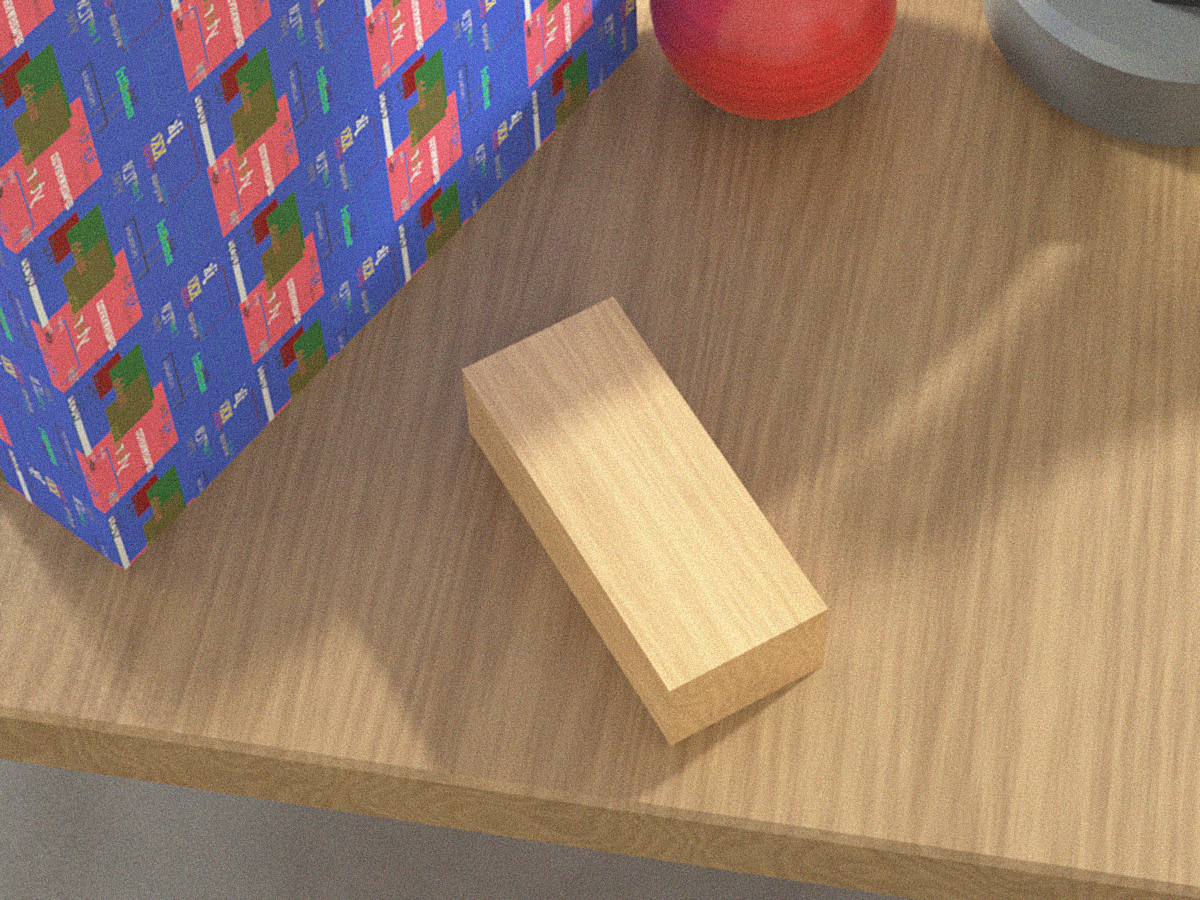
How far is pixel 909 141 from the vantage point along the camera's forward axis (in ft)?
2.66

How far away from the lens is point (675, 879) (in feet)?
5.03

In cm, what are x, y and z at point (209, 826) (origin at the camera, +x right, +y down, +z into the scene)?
(-20.4, 19.6, 155.6)

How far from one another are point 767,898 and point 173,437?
85.1 centimetres

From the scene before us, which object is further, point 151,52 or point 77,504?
point 77,504

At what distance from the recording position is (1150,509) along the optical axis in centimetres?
74.9

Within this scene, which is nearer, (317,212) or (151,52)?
(151,52)

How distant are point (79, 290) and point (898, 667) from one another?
0.22m

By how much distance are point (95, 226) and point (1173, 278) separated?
0.964ft

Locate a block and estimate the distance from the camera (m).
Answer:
[645,520], 0.718 m

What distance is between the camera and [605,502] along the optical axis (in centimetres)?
72.1

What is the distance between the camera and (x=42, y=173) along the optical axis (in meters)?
0.62

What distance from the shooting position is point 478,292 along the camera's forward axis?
2.588 feet

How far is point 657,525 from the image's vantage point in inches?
28.22

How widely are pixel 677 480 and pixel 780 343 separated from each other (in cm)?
7.1

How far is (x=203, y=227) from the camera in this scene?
0.69 metres

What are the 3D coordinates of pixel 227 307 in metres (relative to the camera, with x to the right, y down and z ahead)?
(-0.090, -0.034, 0.717)
